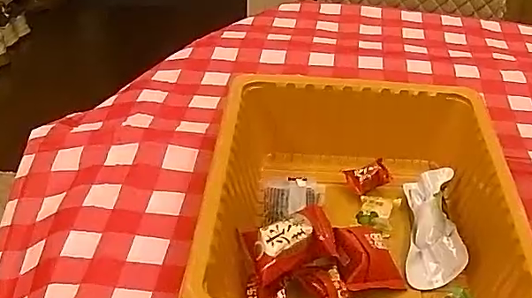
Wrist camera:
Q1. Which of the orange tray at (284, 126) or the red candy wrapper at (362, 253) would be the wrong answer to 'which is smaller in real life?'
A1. the orange tray

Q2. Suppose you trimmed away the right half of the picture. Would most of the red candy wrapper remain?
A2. no

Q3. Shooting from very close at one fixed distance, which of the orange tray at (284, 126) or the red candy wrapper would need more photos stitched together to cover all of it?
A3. the orange tray

